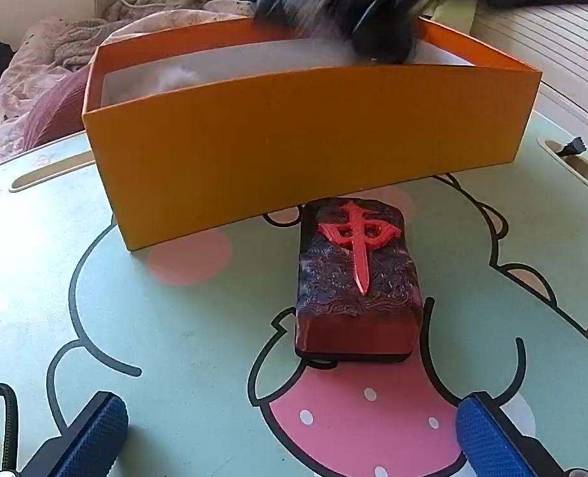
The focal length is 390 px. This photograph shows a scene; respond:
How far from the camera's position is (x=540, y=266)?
0.550ft

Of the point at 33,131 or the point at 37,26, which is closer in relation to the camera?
the point at 33,131

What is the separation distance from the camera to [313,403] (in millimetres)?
118

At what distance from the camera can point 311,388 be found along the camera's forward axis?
122mm

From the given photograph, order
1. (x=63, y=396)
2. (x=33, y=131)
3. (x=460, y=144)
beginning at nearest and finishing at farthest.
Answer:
1. (x=63, y=396)
2. (x=460, y=144)
3. (x=33, y=131)

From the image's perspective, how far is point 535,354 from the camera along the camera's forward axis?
0.131 metres

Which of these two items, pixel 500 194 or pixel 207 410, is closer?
pixel 207 410

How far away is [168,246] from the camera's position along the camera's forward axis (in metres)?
0.170

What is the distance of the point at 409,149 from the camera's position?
0.635ft

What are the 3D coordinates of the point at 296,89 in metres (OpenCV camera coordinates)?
(0.001, -0.062, 0.153)

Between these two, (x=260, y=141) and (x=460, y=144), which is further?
(x=460, y=144)

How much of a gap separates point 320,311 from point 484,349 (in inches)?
2.81

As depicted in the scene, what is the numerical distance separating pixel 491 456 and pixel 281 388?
0.070 metres

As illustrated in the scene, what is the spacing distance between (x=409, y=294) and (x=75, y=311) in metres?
0.129

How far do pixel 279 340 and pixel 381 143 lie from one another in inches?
4.25

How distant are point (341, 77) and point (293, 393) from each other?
0.125 m

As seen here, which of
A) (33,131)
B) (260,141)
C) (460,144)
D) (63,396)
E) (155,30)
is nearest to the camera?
(63,396)

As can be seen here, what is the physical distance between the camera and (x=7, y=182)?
0.215 metres

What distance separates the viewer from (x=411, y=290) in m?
0.119

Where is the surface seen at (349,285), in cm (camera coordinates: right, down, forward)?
(1.7, 1.4, 12.0)

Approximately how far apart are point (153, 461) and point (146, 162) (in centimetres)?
11.0

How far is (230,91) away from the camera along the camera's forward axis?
0.144 metres

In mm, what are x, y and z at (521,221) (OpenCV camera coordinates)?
(126, -13, 192)
